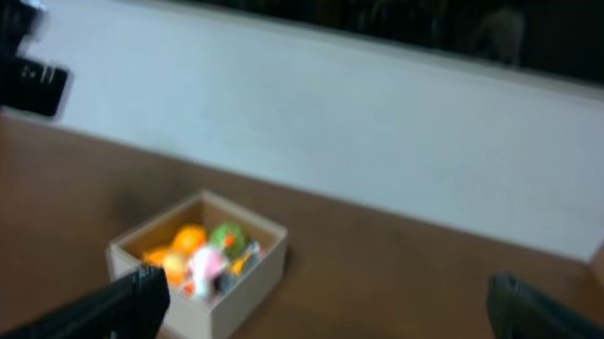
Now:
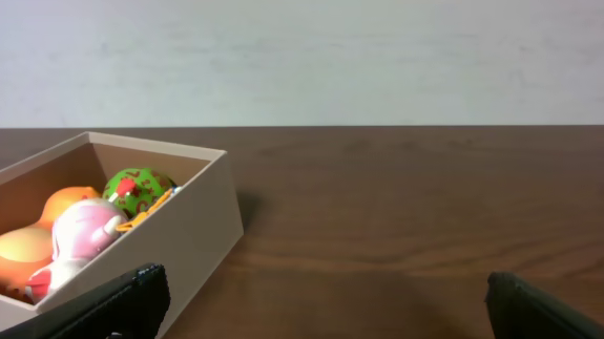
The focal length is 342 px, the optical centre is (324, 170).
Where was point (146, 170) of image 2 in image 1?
[238, 229]
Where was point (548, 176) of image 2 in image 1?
[481, 280]
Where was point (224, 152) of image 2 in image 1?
[286, 230]
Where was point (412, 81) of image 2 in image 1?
[411, 185]
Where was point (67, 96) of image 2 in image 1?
[168, 135]
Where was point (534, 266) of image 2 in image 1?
[446, 338]
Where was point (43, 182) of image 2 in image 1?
[177, 223]
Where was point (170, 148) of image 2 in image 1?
[254, 220]
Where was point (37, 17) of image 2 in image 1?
[167, 85]
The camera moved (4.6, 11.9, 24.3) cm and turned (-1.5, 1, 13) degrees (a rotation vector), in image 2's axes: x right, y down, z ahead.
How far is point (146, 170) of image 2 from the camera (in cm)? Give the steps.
Match in image 1: (238, 229)
Lens distortion: small
Corrected for the turn = (238, 229) rotated by (1.5, -1, -13) degrees = (247, 239)
Parallax in x = 247 - 146 = 101 px
Pixels from centre = 247 - 324 = -77 px
Depth = (focal length * move right - pixels from centre * move ahead) / parallax = (342 * 4.6 - (-77) * 24.3) / 101 = (1573.2 - (-1871.1)) / 101 = 3444.3 / 101 = 34.1 cm
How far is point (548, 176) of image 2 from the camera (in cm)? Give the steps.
Match in image 1: (481, 280)
Lens distortion: small
Corrected for the turn = (481, 280) rotated by (1.5, -1, -13) degrees = (492, 233)
Parallax in y = 233 - 176 = 57 px
Pixels from centre = 233 - 170 = 63 px
Depth = (focal length * move down - pixels from centre * move ahead) / parallax = (342 * 11.9 - 63 * 24.3) / 57 = (4069.8 - 1530.9) / 57 = 2538.9 / 57 = 44.5 cm
